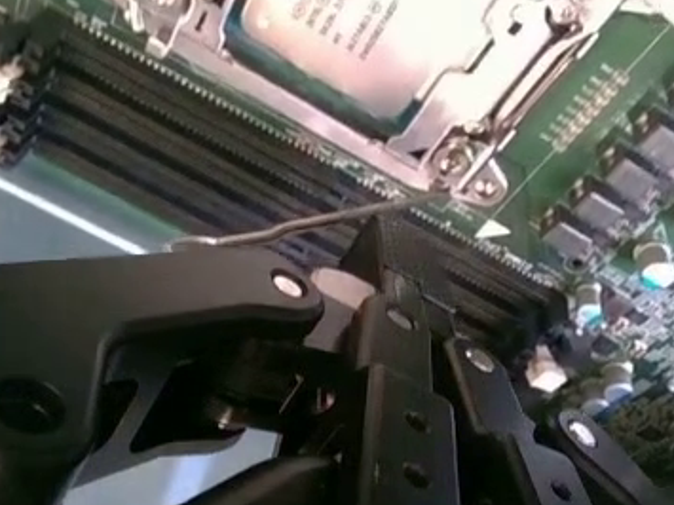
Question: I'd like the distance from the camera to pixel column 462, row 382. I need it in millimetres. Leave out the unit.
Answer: 113

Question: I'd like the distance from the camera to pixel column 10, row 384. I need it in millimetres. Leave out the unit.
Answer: 70

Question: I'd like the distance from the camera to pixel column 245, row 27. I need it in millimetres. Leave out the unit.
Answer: 151

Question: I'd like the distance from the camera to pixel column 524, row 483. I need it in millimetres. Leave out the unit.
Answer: 88

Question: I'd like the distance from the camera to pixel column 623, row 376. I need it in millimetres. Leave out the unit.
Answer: 200

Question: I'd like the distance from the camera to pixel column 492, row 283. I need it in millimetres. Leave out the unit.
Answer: 190

